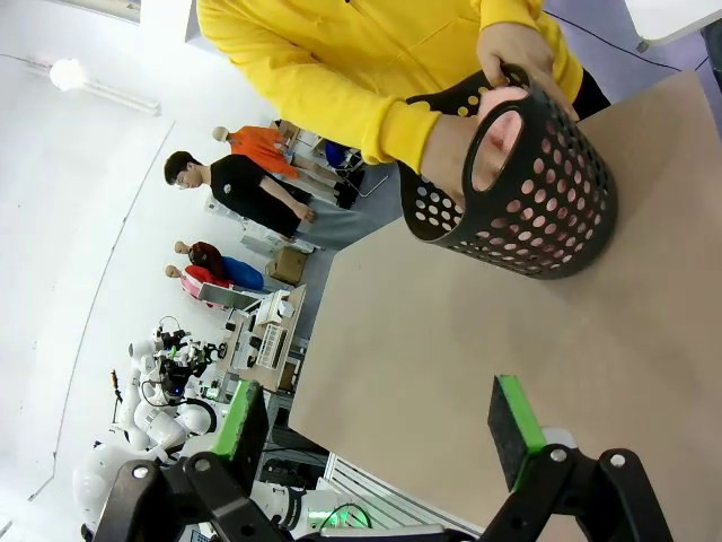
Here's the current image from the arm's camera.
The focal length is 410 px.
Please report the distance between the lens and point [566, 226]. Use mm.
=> About 395 mm
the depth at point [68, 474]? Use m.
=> About 3.088 m
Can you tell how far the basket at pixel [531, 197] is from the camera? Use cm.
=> About 36.3 cm
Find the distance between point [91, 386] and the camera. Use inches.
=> About 133.7 in
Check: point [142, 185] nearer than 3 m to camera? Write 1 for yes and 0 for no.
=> 0
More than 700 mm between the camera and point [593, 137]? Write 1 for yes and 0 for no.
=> 0
